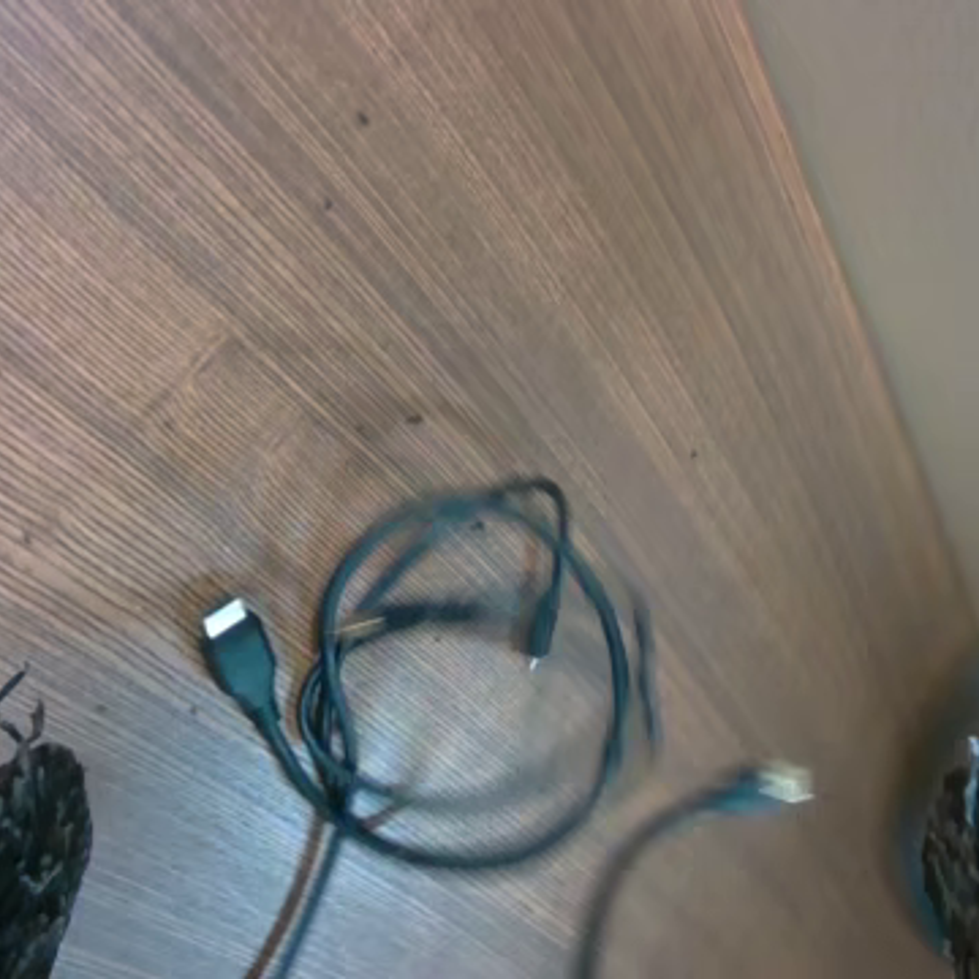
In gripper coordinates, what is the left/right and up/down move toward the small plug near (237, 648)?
The gripper should go 9.6cm to the left and 10.7cm down.

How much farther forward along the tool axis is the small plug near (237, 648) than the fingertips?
17.4cm or so.

